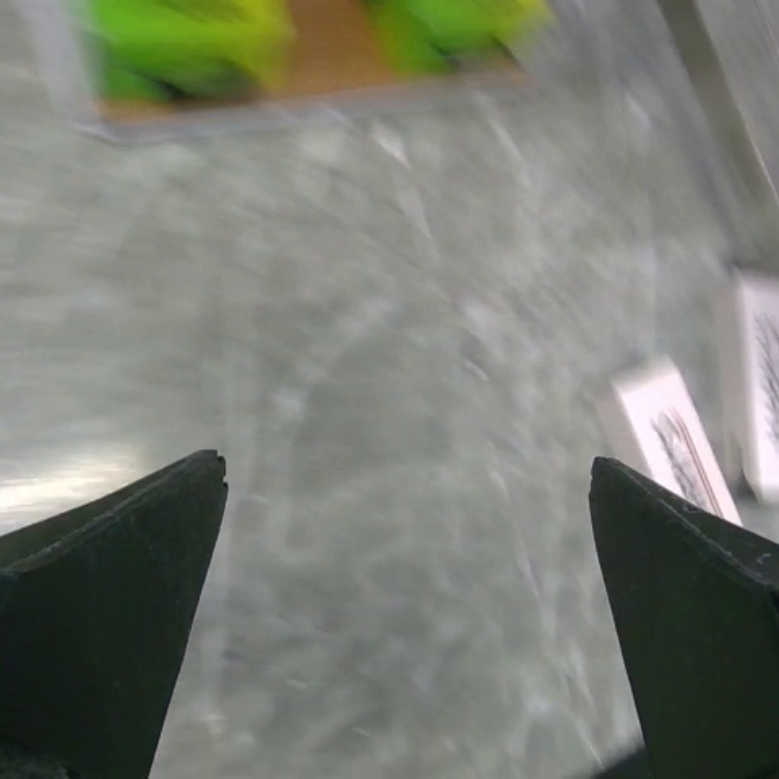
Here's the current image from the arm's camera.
> how far is the hand from the white box near [766, 453] at the finger tips
39.0 centimeters
> How far off is the green box near [161, 49] from the hand's fingertips?
27.8 centimeters
